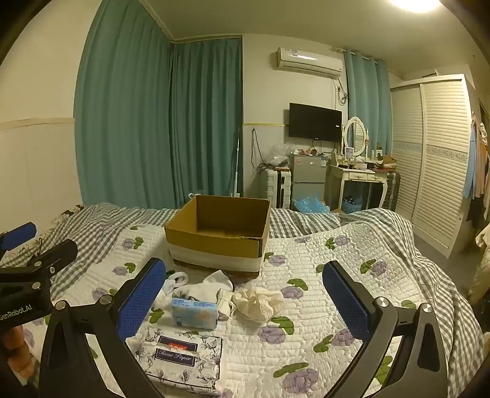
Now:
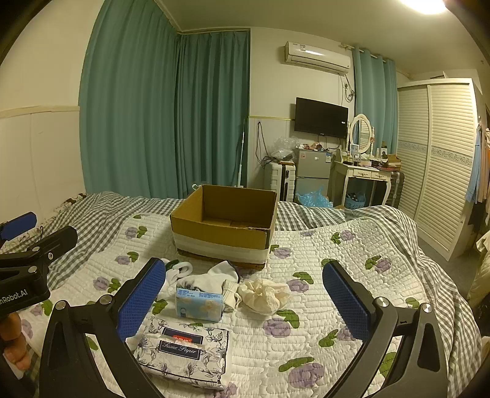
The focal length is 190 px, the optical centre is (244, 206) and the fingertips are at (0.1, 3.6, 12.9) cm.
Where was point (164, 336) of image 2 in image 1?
[160, 344]
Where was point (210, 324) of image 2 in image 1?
[206, 332]
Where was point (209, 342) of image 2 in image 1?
[203, 349]
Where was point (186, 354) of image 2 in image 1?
[181, 361]
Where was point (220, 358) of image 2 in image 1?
[214, 365]
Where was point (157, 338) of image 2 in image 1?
[153, 346]
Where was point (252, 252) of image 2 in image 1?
[245, 261]
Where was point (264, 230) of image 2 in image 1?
[256, 239]
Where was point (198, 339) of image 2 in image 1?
[193, 347]
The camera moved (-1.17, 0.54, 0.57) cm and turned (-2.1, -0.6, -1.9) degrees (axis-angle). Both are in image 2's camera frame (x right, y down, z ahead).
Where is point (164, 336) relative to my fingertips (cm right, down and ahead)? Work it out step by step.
Same point in image 1: (160, 344)
Lens distortion: too large to triangulate
Depth ≈ 17.9 cm
Right of the camera ≈ -10.0 cm
Down from the camera ≈ 16.3 cm
From the fingertips = (right, down, depth) − fingertips = (-10.0, 16.3, 17.9) − (0.1, 3.6, 12.9) = (-10.1, 12.7, 5.0) cm
Between the fingers? no
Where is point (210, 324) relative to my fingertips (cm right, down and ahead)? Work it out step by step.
Same point in image 1: (206, 332)
Lens distortion: too large to triangulate
Depth ≈ 25.2 cm
Right of the camera ≈ -5.3 cm
Down from the camera ≈ 18.5 cm
From the fingertips = (right, down, depth) − fingertips = (-5.3, 18.5, 25.2) − (0.1, 3.6, 12.9) = (-5.4, 14.9, 12.3) cm
Between the fingers? no
